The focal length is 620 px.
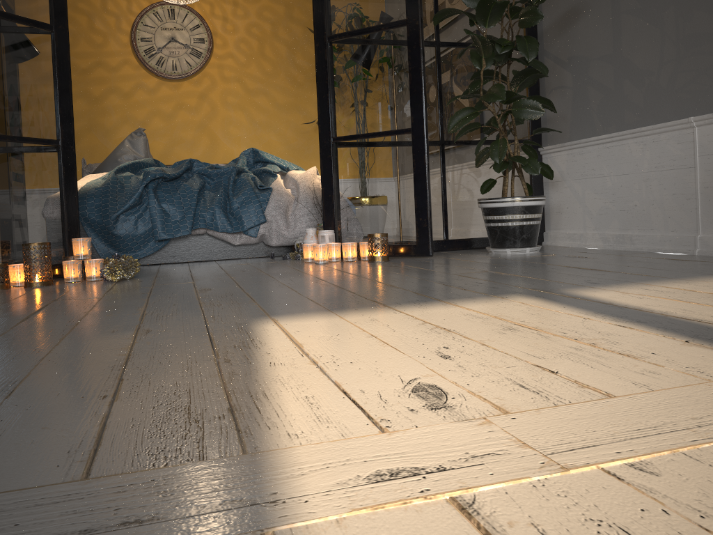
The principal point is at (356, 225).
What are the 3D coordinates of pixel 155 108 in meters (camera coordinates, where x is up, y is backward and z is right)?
(1.08, -5.70, -1.86)

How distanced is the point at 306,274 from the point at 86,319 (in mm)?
1083

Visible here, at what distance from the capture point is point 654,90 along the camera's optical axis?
114 inches

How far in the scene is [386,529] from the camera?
19.3 inches

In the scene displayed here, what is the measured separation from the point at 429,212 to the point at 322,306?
1529 millimetres

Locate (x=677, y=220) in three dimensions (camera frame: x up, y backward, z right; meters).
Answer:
(0.02, -2.81, 1.46)

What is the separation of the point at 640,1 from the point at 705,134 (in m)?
0.77

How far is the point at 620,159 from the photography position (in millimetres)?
3146

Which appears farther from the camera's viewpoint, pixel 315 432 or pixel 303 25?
pixel 303 25

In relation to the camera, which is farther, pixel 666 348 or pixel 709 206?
pixel 709 206

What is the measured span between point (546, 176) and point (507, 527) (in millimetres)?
3092

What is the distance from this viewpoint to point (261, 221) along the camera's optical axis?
3629mm

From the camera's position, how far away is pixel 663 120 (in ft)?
9.37

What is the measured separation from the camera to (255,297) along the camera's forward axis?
1945mm

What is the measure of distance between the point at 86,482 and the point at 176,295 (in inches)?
60.2

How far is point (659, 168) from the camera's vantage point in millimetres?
2896

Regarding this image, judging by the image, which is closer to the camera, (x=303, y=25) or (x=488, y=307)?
(x=488, y=307)

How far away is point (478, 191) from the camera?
370 cm

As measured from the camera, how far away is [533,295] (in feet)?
5.60

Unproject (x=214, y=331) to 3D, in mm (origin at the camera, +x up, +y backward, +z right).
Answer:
(-240, -1388, -319)

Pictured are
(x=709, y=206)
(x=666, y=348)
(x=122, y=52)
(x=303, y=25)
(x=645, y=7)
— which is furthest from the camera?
(x=303, y=25)

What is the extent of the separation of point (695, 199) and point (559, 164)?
3.33 feet

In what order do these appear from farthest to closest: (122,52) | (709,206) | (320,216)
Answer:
(122,52) > (320,216) > (709,206)
